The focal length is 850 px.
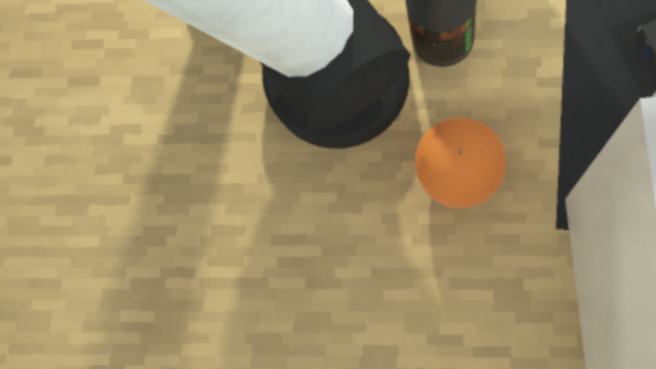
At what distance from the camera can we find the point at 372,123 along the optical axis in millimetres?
693

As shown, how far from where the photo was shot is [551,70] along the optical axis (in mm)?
714

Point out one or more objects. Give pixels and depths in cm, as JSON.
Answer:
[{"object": "bottle", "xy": [441, 8], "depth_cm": 61.9}]

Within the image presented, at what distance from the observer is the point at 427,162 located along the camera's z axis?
0.657 meters

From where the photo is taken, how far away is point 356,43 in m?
0.587

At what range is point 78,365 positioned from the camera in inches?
28.74

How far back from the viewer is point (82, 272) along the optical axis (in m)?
0.744

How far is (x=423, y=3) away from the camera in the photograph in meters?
0.621
